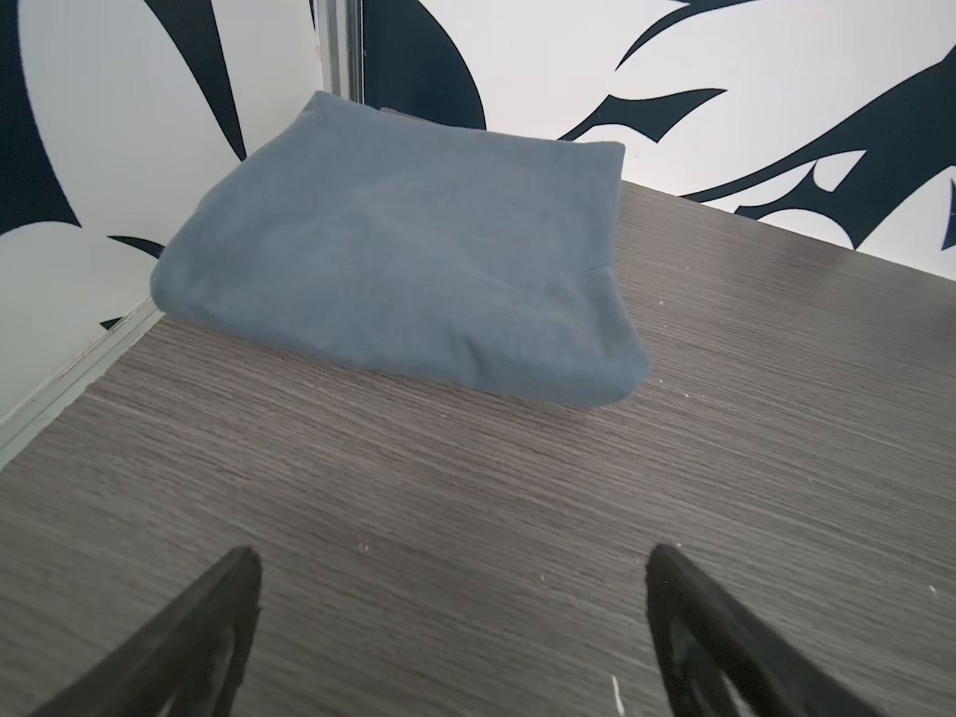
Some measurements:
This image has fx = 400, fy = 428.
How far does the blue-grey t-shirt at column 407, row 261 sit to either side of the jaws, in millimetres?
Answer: 19 mm left.
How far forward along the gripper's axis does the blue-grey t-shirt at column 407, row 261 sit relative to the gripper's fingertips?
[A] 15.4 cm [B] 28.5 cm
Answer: [A] 15.4 cm
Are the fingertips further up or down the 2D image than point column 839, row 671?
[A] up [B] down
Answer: [A] up
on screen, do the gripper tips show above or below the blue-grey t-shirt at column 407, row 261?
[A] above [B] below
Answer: [B] below
